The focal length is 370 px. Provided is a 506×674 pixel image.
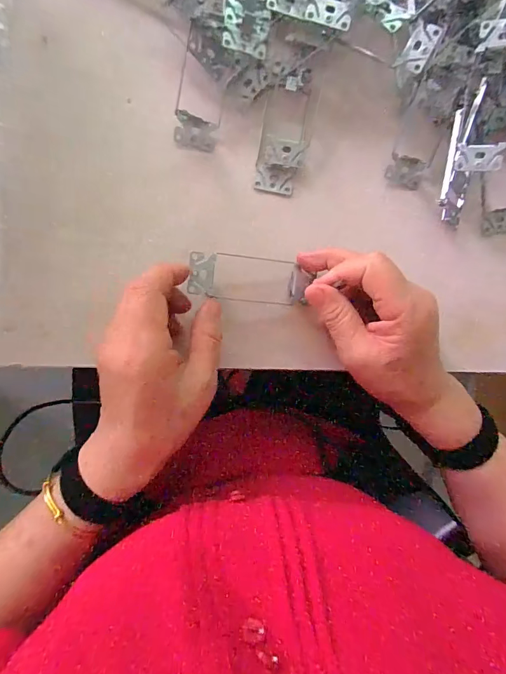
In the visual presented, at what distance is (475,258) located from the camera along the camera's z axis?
0.328 m

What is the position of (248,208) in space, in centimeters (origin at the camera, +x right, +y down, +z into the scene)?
(-0.4, -11.1, 31.8)

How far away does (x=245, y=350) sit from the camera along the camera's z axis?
328mm

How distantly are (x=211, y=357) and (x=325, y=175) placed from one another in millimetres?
184

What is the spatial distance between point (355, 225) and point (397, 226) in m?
0.036

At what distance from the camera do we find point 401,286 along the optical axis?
0.810 ft

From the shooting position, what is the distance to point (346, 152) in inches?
12.27

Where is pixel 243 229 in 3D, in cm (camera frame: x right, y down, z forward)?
(-0.8, -9.4, 32.2)

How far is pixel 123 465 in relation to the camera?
0.251 metres

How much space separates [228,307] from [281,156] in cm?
13.1

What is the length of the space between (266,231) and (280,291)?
0.053 m

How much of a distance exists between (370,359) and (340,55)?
0.830ft

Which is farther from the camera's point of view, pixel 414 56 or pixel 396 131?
pixel 396 131

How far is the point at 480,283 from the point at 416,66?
0.602 ft

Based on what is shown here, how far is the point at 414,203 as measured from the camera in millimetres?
317

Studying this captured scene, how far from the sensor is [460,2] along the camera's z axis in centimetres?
28.3

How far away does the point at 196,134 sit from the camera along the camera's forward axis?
0.300m

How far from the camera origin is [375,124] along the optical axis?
1.014 feet

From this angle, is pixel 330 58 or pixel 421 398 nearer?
pixel 421 398

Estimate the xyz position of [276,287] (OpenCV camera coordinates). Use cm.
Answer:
(2.1, -4.4, 32.4)
